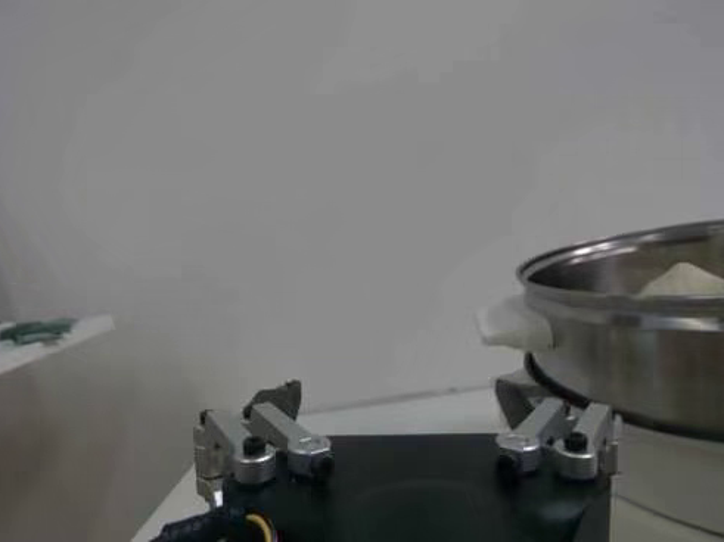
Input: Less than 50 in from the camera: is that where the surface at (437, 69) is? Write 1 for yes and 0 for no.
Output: 1
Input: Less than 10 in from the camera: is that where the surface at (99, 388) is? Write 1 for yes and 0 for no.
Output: 0
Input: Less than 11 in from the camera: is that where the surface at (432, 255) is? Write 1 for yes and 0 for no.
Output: 0
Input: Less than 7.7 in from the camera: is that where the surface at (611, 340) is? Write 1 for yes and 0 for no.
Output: 0
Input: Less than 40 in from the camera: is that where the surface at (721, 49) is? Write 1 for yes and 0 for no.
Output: 1
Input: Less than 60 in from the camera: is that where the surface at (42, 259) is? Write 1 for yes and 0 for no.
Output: 1
